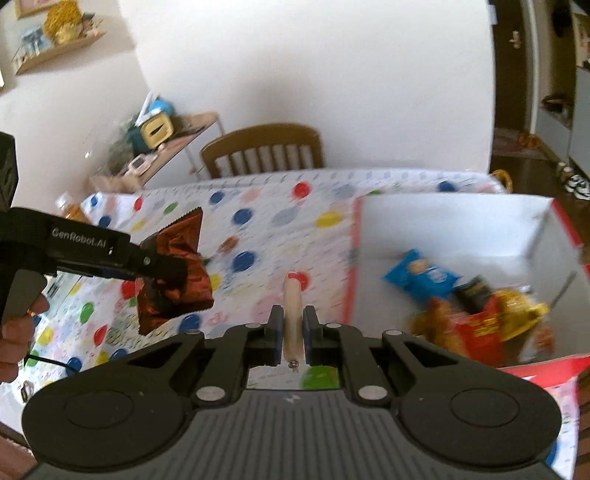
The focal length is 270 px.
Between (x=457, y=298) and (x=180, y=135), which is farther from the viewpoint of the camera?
(x=180, y=135)

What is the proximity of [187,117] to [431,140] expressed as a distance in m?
1.142

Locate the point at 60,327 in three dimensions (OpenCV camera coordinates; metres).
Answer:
(-0.487, 0.170, 0.409)

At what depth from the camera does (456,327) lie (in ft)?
0.672

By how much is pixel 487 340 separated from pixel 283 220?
1.232ft

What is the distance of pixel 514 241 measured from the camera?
0.286 m

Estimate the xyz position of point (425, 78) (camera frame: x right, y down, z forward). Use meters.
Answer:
(0.521, -0.655, 0.841)

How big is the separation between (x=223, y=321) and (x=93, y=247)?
251mm

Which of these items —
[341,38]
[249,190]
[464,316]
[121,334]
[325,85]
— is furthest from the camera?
[325,85]

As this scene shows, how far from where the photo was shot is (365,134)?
3.576 ft

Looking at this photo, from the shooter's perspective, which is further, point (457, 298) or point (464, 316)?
point (457, 298)

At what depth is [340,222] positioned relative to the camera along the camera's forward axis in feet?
1.466

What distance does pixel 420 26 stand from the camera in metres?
0.696

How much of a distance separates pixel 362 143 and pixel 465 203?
940 millimetres

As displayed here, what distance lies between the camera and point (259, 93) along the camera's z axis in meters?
1.064

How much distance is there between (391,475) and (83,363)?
0.510 m

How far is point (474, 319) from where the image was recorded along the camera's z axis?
0.677 feet

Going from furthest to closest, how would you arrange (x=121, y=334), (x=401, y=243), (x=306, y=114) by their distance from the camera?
(x=306, y=114), (x=121, y=334), (x=401, y=243)

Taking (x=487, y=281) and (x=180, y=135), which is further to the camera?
(x=180, y=135)

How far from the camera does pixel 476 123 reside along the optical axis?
2.915ft

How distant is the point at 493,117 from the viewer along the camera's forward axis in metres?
0.841

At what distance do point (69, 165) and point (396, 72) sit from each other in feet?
4.272

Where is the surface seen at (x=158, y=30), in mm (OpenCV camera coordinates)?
(-624, -1012, 876)
